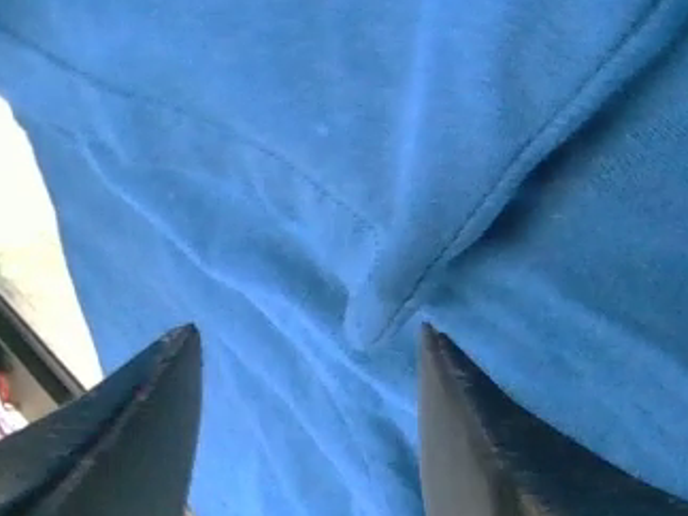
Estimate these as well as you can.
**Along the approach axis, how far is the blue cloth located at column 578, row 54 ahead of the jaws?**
2.3 cm forward.

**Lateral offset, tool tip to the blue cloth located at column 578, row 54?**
Close to 4.2 cm right.

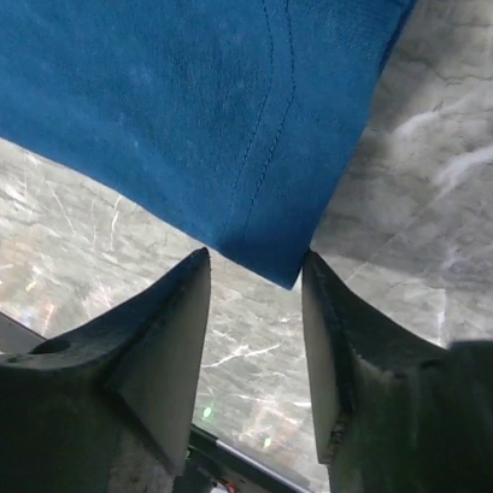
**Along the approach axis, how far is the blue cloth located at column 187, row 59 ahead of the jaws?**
2.2 cm forward.

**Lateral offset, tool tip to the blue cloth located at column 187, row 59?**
Close to 1.6 cm left.

